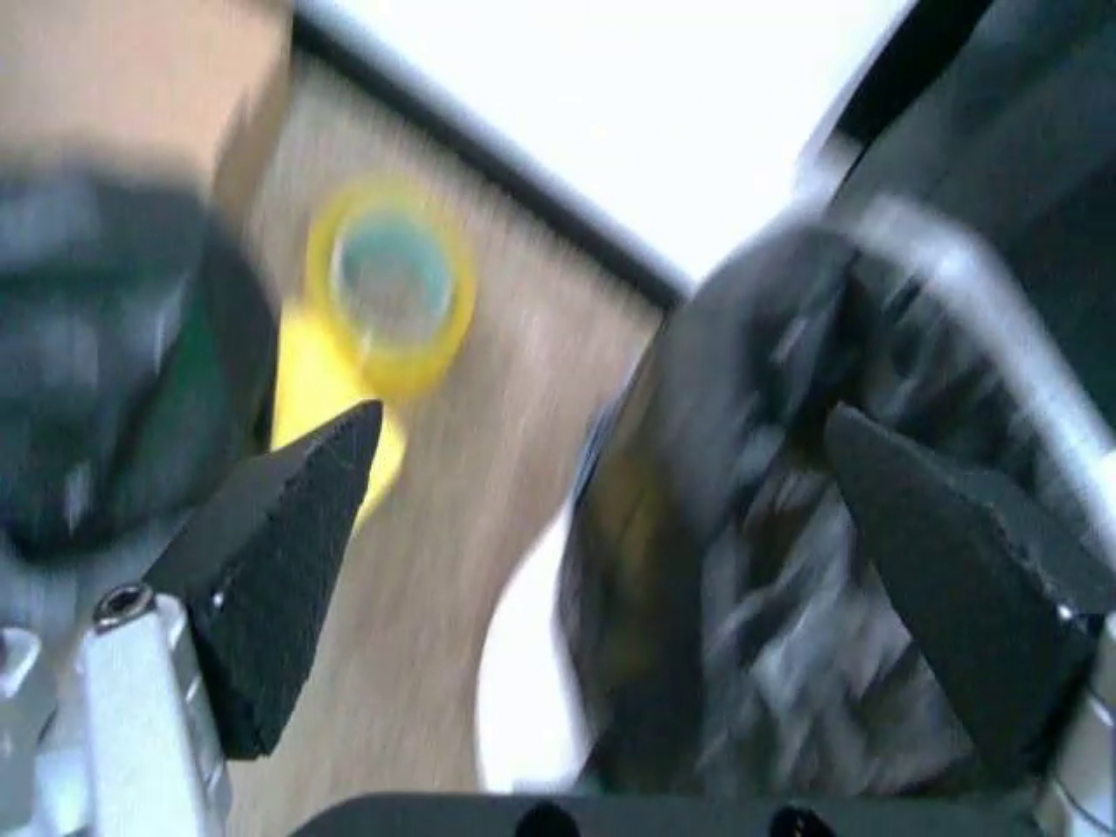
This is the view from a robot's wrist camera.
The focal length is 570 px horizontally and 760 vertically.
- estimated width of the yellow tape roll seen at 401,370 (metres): 0.111
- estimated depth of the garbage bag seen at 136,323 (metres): 0.257
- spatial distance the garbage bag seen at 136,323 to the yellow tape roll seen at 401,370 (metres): 0.172
